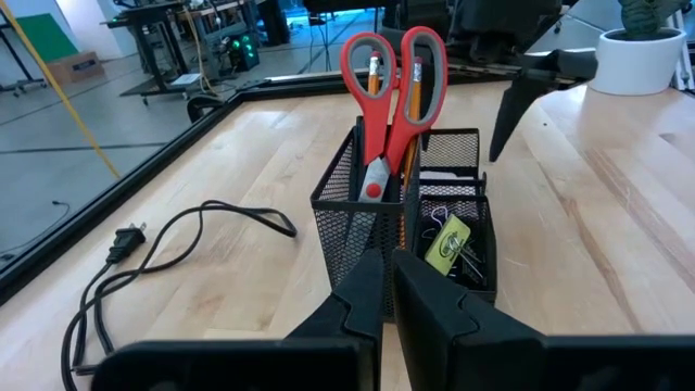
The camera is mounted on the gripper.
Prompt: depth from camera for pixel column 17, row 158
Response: 3115 mm

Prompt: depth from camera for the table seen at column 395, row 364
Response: 219 mm

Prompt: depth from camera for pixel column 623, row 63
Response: 487 mm

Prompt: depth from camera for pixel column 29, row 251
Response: 353 mm

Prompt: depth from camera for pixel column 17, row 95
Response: 5205 mm

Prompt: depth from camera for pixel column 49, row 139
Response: 3403 mm

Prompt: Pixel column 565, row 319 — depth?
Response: 229 mm

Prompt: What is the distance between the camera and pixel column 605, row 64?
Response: 507 mm

